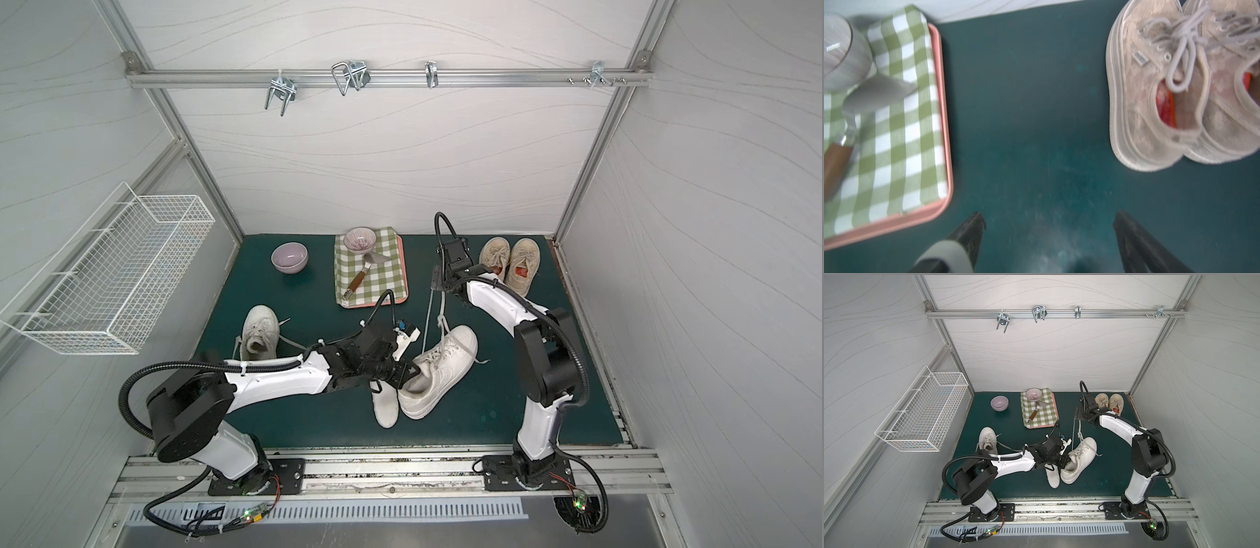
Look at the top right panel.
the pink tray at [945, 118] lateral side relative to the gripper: Left.
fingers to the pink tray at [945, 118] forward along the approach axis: 15.5 cm.
